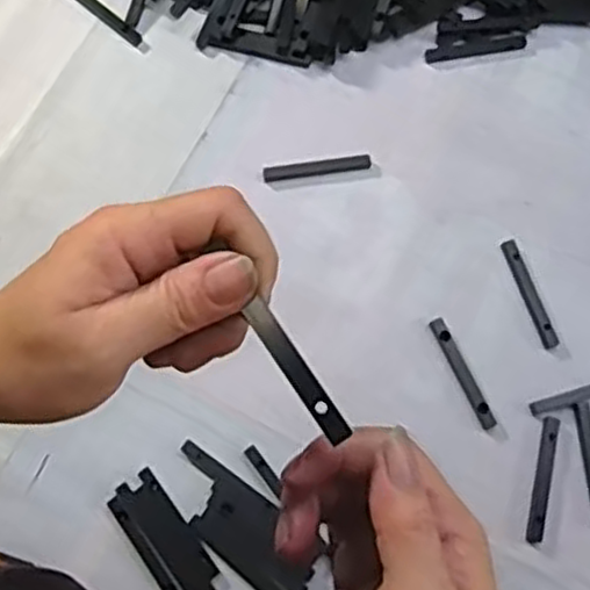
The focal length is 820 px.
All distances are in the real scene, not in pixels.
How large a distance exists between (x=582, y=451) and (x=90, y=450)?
0.311 meters

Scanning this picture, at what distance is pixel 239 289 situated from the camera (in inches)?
10.11

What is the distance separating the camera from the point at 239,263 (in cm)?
25.5

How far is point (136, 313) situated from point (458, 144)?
0.392 metres

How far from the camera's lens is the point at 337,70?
1.980ft

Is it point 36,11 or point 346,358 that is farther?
point 36,11

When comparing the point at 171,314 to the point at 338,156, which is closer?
the point at 171,314

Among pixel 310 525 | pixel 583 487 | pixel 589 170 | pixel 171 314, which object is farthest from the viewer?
pixel 589 170

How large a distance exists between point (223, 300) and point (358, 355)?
293mm

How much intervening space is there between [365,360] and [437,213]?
11.8 centimetres

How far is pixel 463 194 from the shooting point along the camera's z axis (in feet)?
1.899

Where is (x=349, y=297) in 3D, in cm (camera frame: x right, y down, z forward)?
(3.6, 0.2, 55.5)

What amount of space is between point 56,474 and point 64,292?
290mm

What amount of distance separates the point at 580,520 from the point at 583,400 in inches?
2.94

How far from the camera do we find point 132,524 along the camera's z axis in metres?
0.501

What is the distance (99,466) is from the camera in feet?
1.680

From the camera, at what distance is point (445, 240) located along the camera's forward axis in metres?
0.569

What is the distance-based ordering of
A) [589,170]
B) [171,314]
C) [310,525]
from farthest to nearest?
[589,170], [310,525], [171,314]

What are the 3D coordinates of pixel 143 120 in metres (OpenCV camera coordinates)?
(-0.110, -0.127, 0.580)

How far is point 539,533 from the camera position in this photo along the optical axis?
52.1 centimetres

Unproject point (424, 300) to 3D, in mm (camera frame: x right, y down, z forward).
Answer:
(87, 3, 554)

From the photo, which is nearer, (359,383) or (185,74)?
(359,383)

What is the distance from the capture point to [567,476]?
20.90 inches
